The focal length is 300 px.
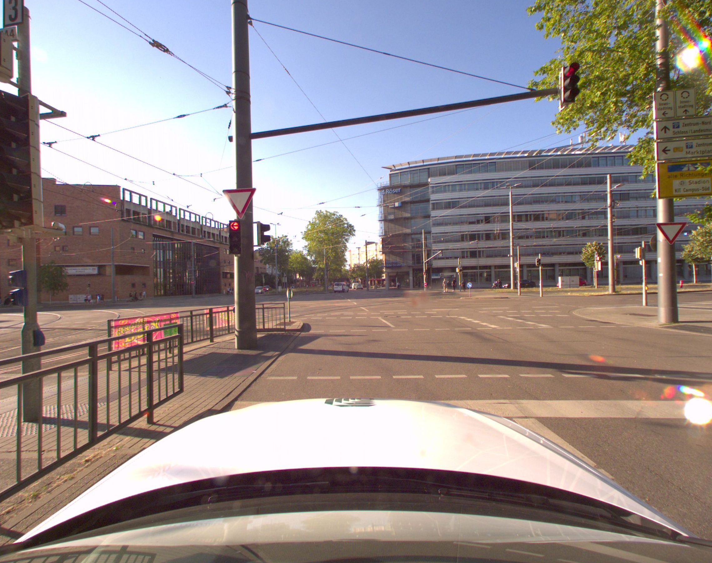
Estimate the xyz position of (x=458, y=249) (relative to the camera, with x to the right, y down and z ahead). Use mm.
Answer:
(19892, -6094, 59830)

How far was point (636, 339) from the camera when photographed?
8120 millimetres

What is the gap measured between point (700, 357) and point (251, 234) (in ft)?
32.4

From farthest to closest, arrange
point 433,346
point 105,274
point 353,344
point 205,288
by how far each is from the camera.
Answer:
point 205,288, point 105,274, point 353,344, point 433,346

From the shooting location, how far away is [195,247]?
6865 centimetres

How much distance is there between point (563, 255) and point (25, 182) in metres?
70.0

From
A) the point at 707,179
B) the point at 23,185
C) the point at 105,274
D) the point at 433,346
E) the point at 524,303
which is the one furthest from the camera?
the point at 105,274

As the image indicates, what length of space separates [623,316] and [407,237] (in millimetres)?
51759

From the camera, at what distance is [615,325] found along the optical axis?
1075cm

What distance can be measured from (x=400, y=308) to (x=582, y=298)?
14111 mm

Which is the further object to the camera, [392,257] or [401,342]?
[392,257]

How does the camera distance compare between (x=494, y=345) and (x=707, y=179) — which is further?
(x=707, y=179)

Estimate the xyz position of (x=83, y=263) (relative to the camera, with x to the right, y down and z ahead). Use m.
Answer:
(-47.13, -3.09, 50.67)

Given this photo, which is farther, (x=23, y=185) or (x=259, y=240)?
(x=259, y=240)

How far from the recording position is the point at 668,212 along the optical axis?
194 feet

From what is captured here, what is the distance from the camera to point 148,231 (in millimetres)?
58690

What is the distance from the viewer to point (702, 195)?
1043 centimetres

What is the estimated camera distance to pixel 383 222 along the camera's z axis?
63.9 metres

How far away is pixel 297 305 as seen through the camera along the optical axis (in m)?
24.1

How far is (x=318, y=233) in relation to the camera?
221 feet

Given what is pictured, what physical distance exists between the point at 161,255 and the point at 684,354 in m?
72.7

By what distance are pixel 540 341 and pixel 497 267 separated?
2252 inches

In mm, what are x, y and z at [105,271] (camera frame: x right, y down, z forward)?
(-43896, -1761, 51531)
